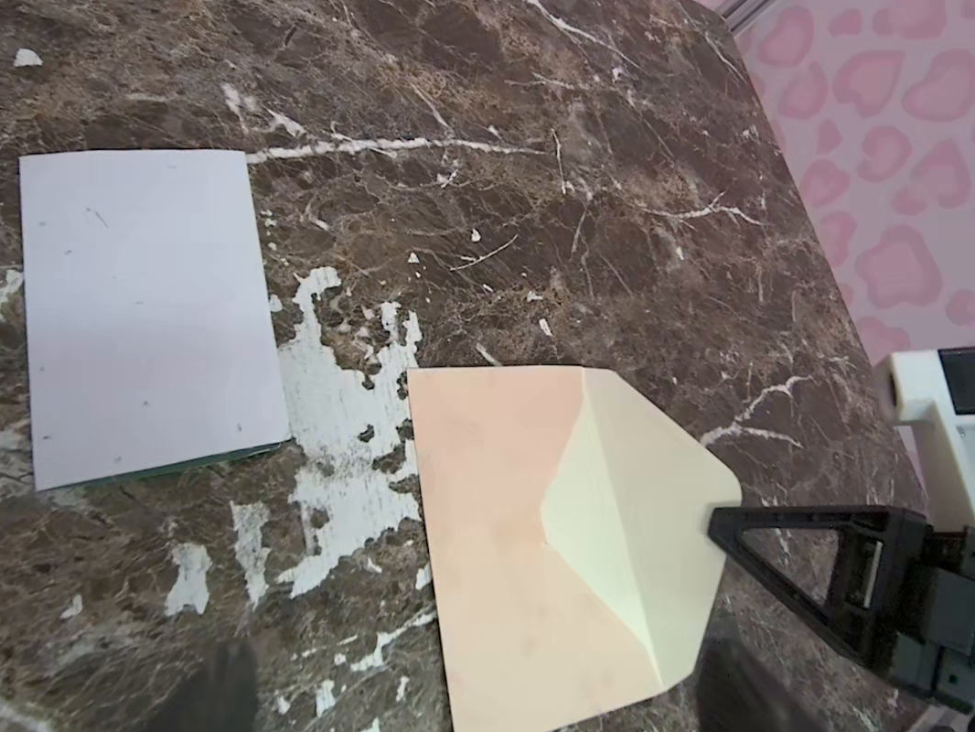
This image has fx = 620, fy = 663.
Input: From the point of view of a person staring straight into this camera, is the whitish letter toward their left or right?
Output: right
Input: With the camera turned upside down around its lens axis, which side of the whitish letter would the peach envelope be on, left or right?
Output: left
